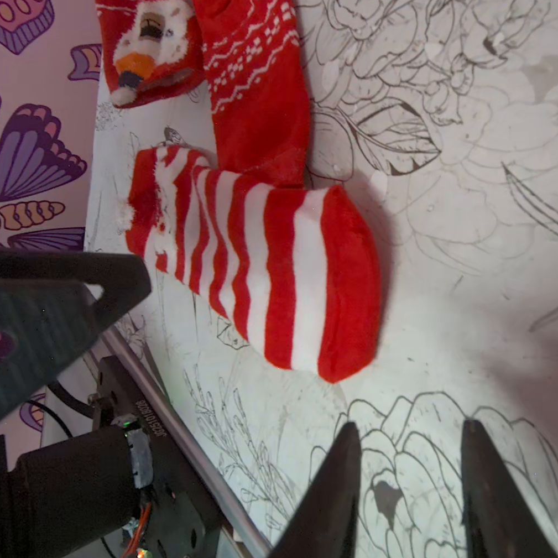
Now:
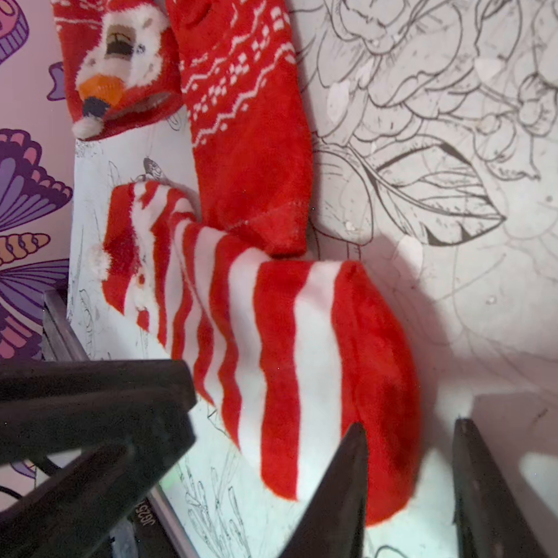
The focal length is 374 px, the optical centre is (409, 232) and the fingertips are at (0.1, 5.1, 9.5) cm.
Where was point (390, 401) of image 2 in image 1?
[361, 280]
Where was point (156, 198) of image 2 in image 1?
[178, 158]
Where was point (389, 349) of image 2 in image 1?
[360, 240]
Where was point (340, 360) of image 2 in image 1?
[326, 256]
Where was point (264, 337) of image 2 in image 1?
[270, 245]
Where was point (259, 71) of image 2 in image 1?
[270, 52]
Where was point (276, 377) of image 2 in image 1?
[278, 275]
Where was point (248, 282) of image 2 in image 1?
[260, 204]
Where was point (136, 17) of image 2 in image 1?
[165, 7]
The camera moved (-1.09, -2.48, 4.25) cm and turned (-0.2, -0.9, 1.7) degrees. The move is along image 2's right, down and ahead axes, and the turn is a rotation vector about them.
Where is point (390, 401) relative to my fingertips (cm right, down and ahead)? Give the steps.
Match in image 1: (361, 280)
Lens distortion: small
Corrected for the turn = (361, 280) rotated by (0.2, 0.9, -1.7) degrees = (368, 280)
Disparity in y = 280 - 401 = -121 px
Pixels from centre = 280 - 232 = 48 px
Depth = (focal length * move down - pixels from centre * move ahead) / disparity = (374 * (-2.48) - 48 * 4.25) / (-121) = (-927.52 - 204) / (-121) = -1131.52 / (-121) = 9.4 cm
Right of the camera: about -0.5 cm
Down from the camera: about 3.9 cm
Offset = (right, down, depth) - fingertips = (-0.5, 3.9, 9.4) - (0.1, 5.1, 9.5) = (-0.6, -1.2, -0.1) cm
Between the fingers? maybe
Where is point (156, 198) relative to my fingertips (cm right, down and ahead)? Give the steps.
Match in image 1: (178, 158)
Lens distortion: small, but non-square pixels can throw off triangulation
Depth by eye: about 20.6 cm
Right of the camera: about -13.9 cm
Down from the camera: about -1.7 cm
Offset = (right, down, depth) - fingertips = (-13.9, -1.7, 20.6) - (0.1, 5.1, 9.5) = (-14.0, -6.8, 11.1) cm
Between the fingers? no
